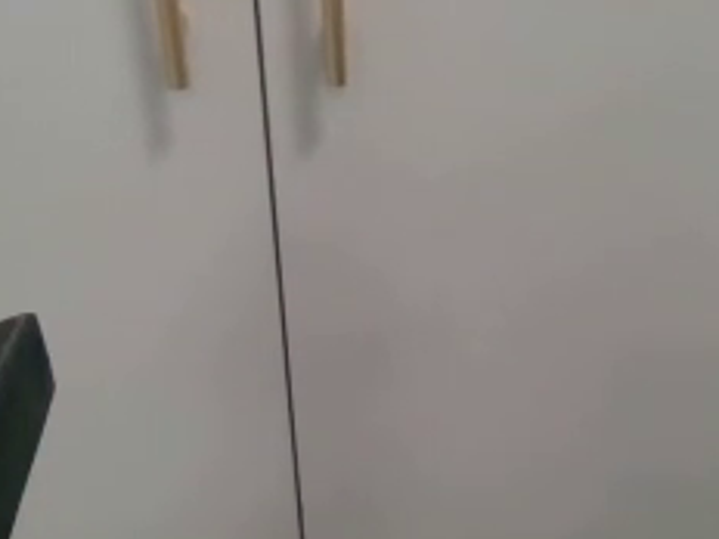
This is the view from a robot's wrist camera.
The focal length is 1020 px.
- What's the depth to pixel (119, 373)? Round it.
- 60 cm
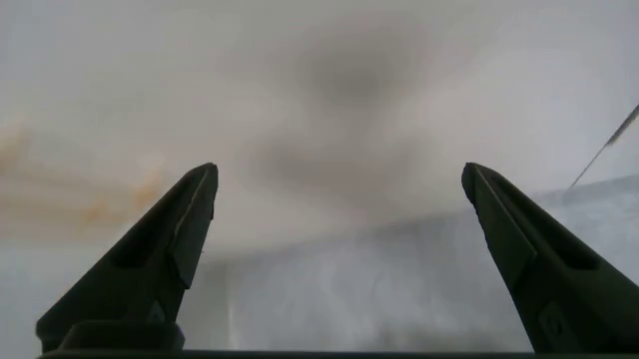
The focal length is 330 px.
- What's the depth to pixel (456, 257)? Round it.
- 64 cm
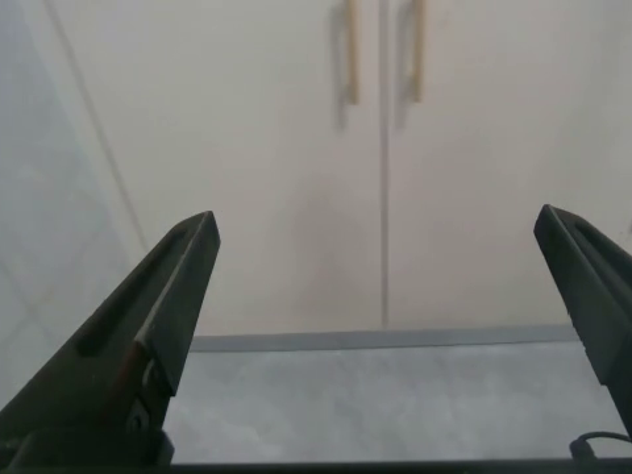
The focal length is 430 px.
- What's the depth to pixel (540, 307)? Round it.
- 72 cm
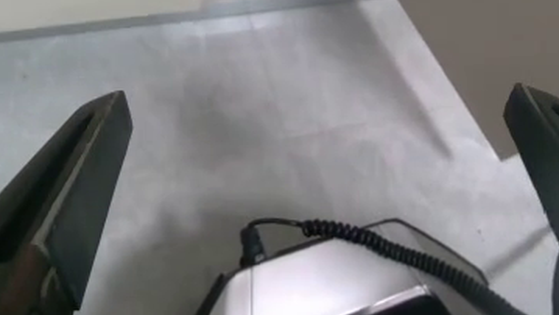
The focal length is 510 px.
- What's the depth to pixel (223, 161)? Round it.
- 84 cm
